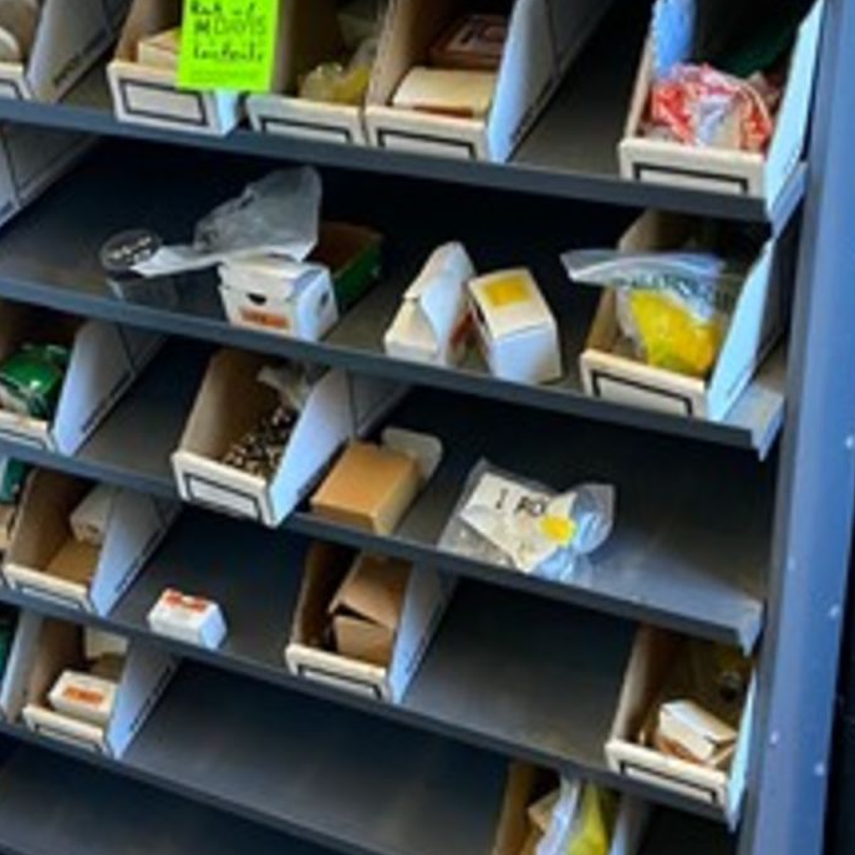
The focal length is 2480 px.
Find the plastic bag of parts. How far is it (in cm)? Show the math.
Location: (248, 225)
Edge pixels: (138, 273), (320, 194)
Apparent size = sqrt((320 - 138)^2 + (273 - 194)^2) = 198 px
True size: about 12.8 cm
Distance from the camera = focal length * true size / apparent size = 2480 * 12.8 / 198 = 160.3 cm
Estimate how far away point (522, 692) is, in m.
1.657
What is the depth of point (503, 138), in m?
1.436
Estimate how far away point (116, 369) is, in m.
1.772
